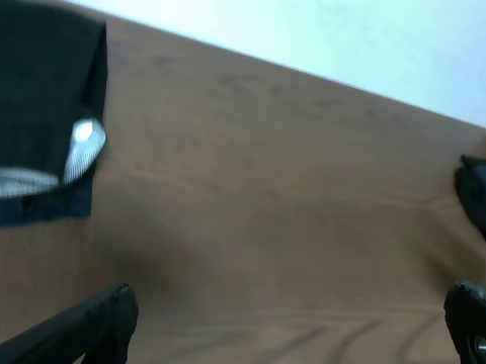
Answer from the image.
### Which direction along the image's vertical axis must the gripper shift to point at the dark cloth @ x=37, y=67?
up

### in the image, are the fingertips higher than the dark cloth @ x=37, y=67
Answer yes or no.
No

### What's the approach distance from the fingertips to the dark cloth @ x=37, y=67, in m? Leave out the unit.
0.269

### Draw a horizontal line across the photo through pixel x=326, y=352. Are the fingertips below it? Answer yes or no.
No

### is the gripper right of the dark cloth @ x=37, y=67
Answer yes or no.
Yes

